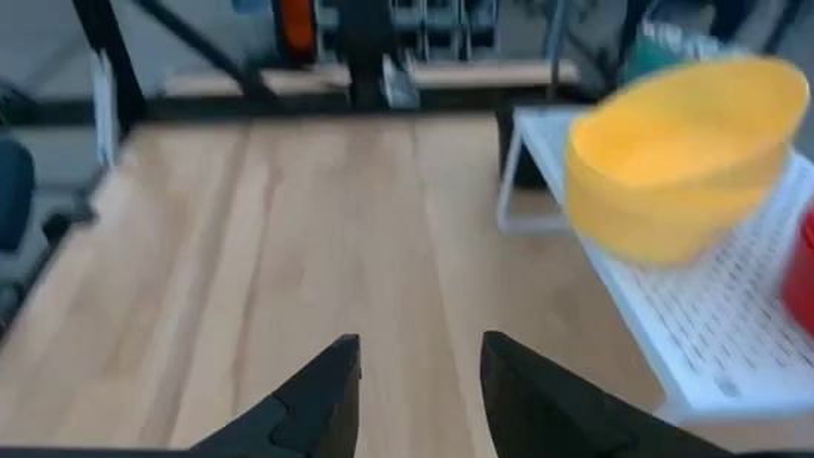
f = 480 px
Query: Is it a move to the right to line the TCP up with the glossy yellow round mini bowl at 679,148?
Result: Yep
Query: if the hand moves 13 centimetres straight ahead, does it still fall short of the glossy yellow round mini bowl at 679,148
Result: Yep
Query: How far is it, along the gripper's heading, from the fingertips to the red bowl at 810,291 (cm)? Just the number.
Result: 14.4
